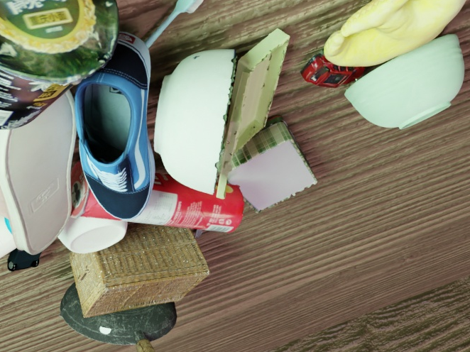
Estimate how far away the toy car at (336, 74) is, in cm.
79.5
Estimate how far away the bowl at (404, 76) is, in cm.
82.5
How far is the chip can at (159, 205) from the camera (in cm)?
85.2
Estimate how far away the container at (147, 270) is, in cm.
105.1
